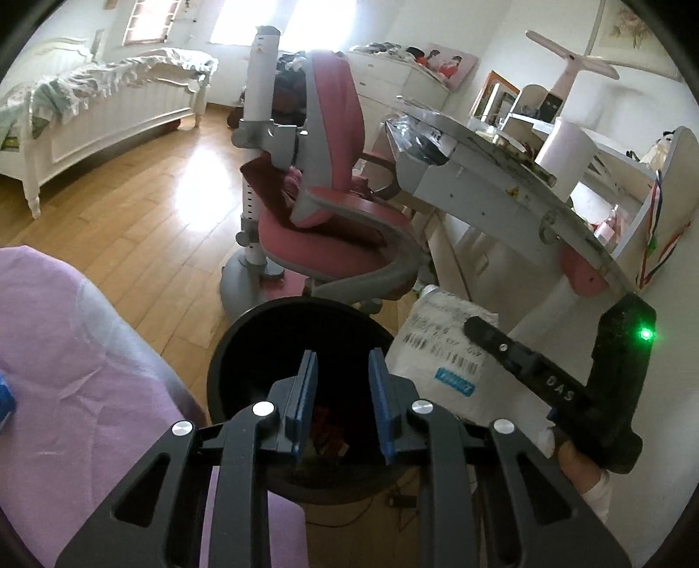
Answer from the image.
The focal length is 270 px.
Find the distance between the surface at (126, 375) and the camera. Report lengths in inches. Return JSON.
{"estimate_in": 4.8}
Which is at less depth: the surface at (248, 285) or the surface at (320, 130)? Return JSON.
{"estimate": "surface at (320, 130)"}
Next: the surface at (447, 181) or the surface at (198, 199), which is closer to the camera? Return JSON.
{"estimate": "surface at (447, 181)"}
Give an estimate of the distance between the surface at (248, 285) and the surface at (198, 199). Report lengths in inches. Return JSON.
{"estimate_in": 32.0}
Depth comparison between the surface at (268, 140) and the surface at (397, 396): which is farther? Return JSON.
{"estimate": "surface at (268, 140)"}
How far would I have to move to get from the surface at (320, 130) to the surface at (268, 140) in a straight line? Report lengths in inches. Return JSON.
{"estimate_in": 7.0}
